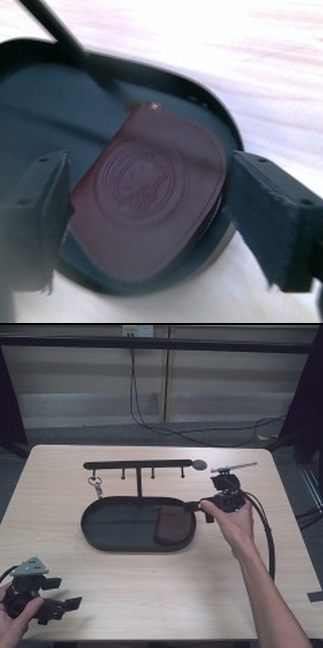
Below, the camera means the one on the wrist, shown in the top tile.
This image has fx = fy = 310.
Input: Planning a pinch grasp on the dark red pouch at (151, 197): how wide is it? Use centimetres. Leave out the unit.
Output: 10.7
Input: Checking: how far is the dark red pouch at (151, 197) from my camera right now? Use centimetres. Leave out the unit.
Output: 18.3
